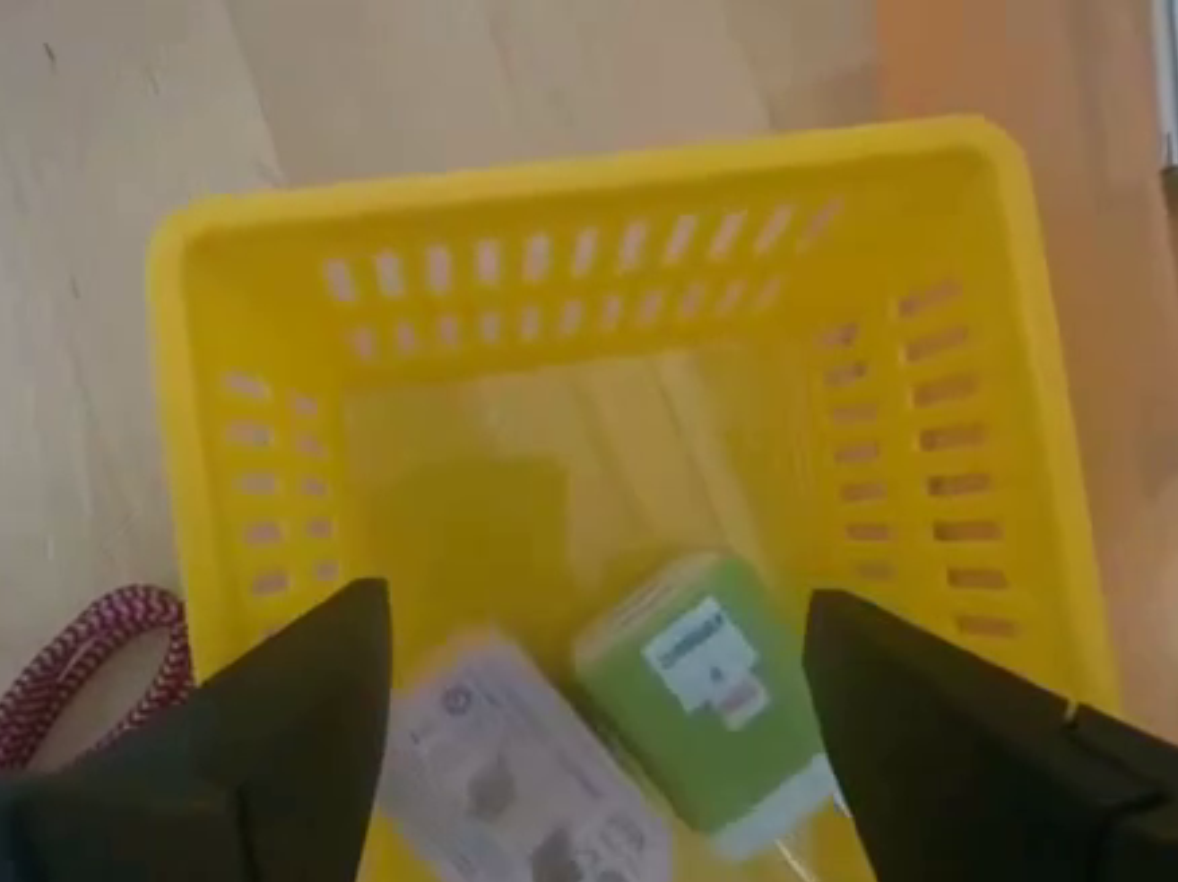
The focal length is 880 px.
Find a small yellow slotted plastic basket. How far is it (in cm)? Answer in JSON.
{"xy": [598, 229], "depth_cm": 12.1}
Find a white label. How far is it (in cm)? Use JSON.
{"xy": [697, 684], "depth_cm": 12.8}
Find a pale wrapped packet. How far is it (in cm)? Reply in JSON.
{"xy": [512, 805], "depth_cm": 11.8}
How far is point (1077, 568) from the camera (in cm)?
11.0
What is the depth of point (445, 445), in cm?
16.1
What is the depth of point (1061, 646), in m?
0.112
